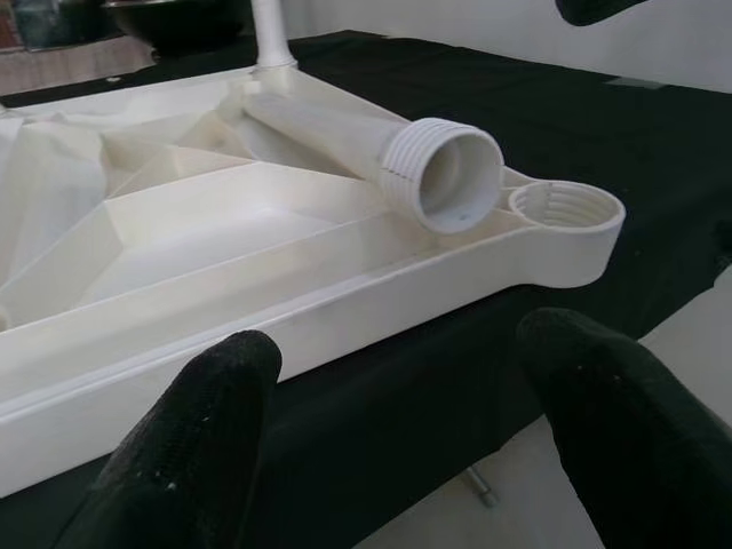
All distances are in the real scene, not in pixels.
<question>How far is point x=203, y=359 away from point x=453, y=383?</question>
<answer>5.9in</answer>
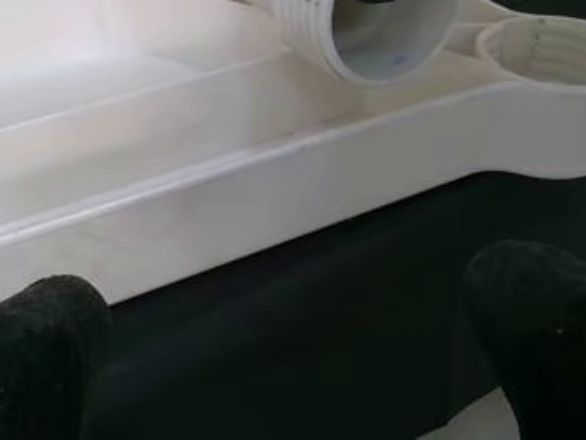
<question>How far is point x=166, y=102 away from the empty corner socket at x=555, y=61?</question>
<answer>5.7in</answer>
